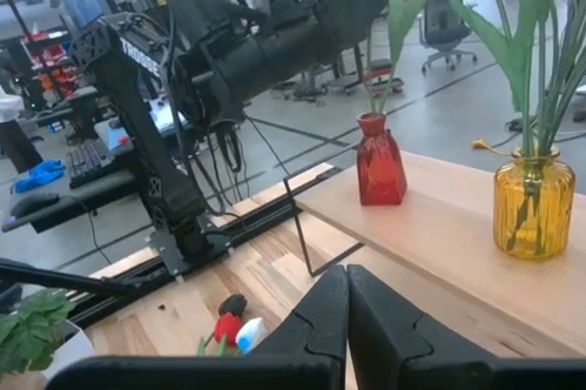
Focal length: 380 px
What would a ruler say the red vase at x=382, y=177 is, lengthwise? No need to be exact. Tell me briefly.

My estimate is 11 cm.

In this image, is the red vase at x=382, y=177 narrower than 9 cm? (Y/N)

Y

